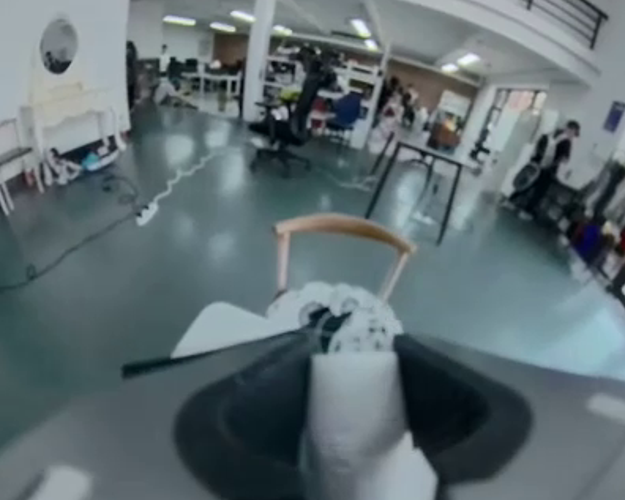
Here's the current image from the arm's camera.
Along the optical axis, what's the offset from pixel (318,70) to pixel (551,199)? A rough figure will do. Reply in plain English.
=> It's 0.7m farther away.
How far away does pixel (365,265) sit from the point where this was shot? A rough figure will do. Reply in plain English.
=> About 1.5m.
How far does the camera sit from pixel (529,82)? A rough figure will do. Reply in plain English.
=> Maybe 3.0m.
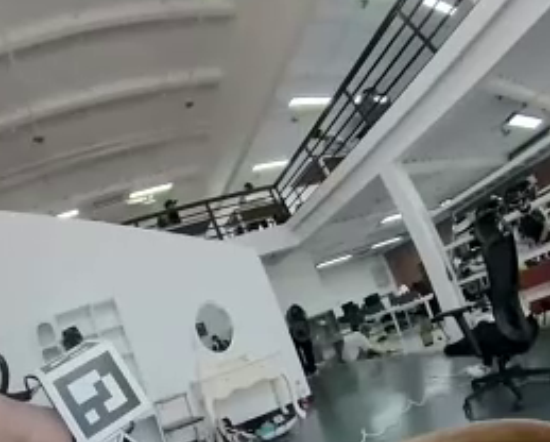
Along the optical axis, what's the offset from pixel (7,120) to pixel (5,175)? A rough figure will do. Reply in plain English.
=> It's 0.7m farther away.
How far away does pixel (190,307) sit from the point where this was shot? A rough figure will do. Reply in plain English.
=> About 3.3m.
How far does the camera sit from pixel (124,147)? A rough figure will do. Reply in plain English.
=> Maybe 6.7m.
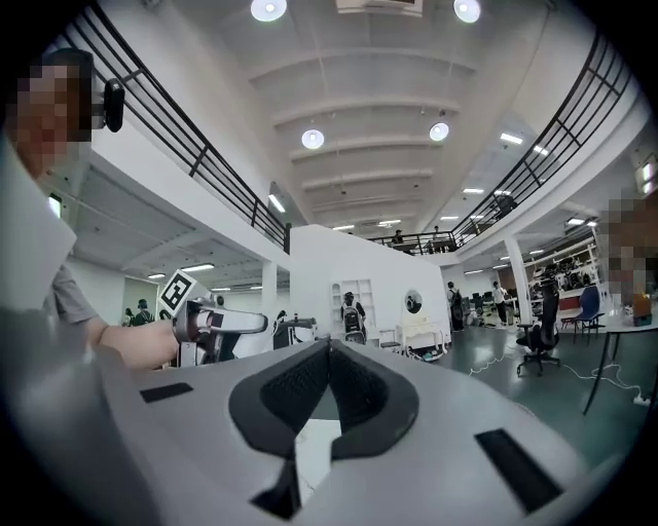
Along the optical axis, what's the offset from pixel (321,243) to pixel (356,177)? A rough figure will do. Reply in plain English.
=> It's 1.4m farther away.
How far away does pixel (245,227) sit from the point where this was shot? A rough figure will do. Reply in plain English.
=> About 2.3m.
How far does the camera sit from pixel (473,272)? A rough figure will do. Reply in plain English.
=> Maybe 6.1m.
